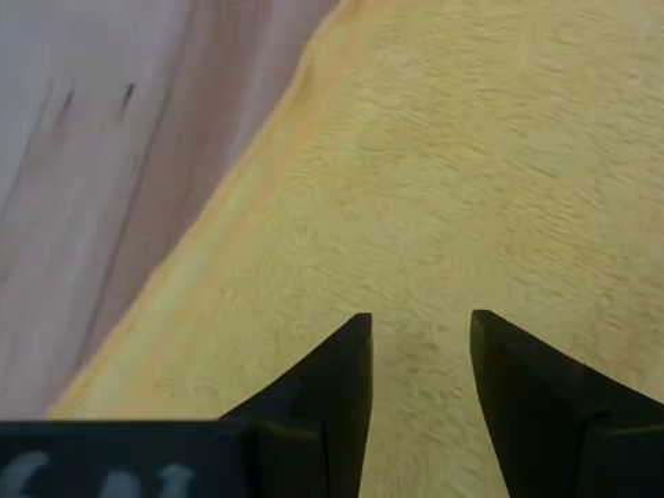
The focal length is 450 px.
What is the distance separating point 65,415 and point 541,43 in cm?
20.9

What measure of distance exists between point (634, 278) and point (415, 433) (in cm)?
8.0

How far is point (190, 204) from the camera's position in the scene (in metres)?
0.171

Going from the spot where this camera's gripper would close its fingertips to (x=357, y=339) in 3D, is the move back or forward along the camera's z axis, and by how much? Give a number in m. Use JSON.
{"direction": "back", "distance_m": 0.021}

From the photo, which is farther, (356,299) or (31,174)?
(31,174)

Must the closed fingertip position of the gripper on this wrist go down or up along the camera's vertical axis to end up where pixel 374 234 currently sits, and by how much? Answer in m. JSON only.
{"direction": "up", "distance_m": 0.025}

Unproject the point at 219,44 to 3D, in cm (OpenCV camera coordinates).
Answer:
(-4.5, -8.2, 18.6)

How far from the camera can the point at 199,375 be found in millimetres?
151

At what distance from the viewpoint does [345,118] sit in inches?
6.32

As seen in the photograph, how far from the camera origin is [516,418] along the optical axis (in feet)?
0.244

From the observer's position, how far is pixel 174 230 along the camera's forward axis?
0.170 m

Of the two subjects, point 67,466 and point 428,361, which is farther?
point 428,361

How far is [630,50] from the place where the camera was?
0.463ft

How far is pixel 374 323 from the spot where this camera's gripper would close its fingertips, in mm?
34

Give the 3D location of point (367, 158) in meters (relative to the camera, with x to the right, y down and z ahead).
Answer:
(0.013, -0.031, 0.155)

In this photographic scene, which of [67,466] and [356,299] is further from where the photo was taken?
[356,299]

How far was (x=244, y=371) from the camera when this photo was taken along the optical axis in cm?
14.8

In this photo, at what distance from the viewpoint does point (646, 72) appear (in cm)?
13.9

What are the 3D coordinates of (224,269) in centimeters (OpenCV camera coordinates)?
(-3.6, 0.7, 15.9)

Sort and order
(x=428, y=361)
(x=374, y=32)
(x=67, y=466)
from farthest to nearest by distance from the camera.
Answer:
(x=374, y=32) > (x=428, y=361) > (x=67, y=466)

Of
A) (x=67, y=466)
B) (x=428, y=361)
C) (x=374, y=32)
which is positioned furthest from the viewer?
(x=374, y=32)

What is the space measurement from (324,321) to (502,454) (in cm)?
7.4

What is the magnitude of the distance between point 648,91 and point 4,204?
0.800 ft

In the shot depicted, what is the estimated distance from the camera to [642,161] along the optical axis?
13.3 centimetres

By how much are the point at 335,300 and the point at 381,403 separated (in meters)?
0.035

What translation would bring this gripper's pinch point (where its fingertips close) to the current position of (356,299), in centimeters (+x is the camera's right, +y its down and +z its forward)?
(-1.3, -0.4, 3.6)

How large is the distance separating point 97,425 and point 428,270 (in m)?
0.116
